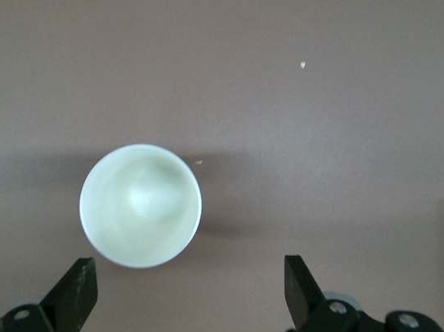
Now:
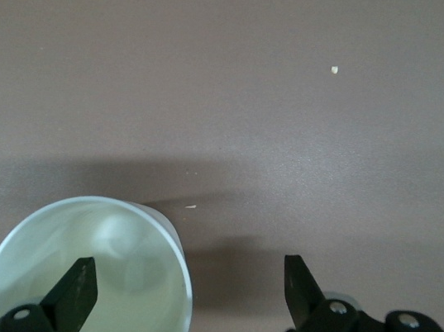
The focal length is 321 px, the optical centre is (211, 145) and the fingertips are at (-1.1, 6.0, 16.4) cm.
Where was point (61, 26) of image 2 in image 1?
[104, 29]
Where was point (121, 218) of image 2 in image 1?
[148, 177]
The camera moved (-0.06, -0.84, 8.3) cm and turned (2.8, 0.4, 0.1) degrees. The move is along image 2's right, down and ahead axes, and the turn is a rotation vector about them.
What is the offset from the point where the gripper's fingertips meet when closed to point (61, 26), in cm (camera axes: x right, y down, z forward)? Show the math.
Match in image 1: (104, 29)
Lens distortion: small
Without the rotation = (104, 29) rotated by (-2.8, -0.4, -0.1) degrees = (103, 46)
Disparity in x = 103 - 61 = 42 px
Pixels from centre = 103 - 211 = -108 px
Depth = (focal length * move right - pixels from centre * move ahead) / disparity = (321 * (-0.06) - (-108) * 8.3) / 42 = (-19.26 - (-896.4)) / 42 = 877.14 / 42 = 20.9 cm
Right of the camera = (x - centre x) * depth / focal length = (61 - 211) * 20.9 / 321 = -9.8 cm
Down from the camera = (y - centre y) * depth / focal length = (26 - 145) * 20.9 / 321 = -7.7 cm
Offset = (right, down, depth) - fingertips = (-9.8, -7.7, 20.9) - (-1.1, 6.0, 16.4) = (-8.7, -13.7, 4.5) cm
Between the fingers? no
